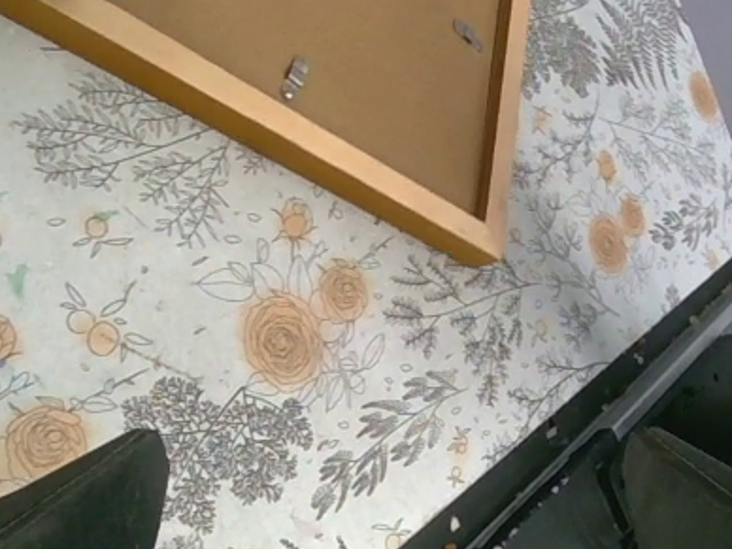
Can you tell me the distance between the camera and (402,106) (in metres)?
0.415

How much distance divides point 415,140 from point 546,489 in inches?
7.81

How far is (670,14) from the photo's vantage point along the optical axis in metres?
0.647

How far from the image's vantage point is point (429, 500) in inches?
14.87

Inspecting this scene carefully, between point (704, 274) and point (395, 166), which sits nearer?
point (395, 166)

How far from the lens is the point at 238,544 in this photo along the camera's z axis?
1.025ft

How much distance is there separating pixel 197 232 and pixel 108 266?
4.1cm

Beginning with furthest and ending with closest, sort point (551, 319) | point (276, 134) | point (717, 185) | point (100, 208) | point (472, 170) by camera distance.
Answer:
point (717, 185) → point (551, 319) → point (472, 170) → point (276, 134) → point (100, 208)

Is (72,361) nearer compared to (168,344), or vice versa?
(72,361)

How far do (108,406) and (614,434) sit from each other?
30.5cm

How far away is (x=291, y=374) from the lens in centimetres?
34.6

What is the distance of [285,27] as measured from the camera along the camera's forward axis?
1.242 feet

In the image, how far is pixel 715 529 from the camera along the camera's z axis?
102 millimetres

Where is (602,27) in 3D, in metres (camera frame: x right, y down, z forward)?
(0.168, -0.174, 0.577)

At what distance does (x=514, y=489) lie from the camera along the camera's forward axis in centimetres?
42.0

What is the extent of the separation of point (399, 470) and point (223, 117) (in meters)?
0.173

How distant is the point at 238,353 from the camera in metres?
0.333

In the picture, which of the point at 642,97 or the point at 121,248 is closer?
the point at 121,248

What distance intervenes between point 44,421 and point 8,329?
34 millimetres

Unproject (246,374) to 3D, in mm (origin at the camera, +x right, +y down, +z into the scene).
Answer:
(-48, 41, 333)

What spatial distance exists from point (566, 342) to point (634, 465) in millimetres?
337

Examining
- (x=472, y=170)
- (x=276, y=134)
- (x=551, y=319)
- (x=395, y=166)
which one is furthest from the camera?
(x=551, y=319)

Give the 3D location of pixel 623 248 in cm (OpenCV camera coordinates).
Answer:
(17.1, -1.7, 53.1)
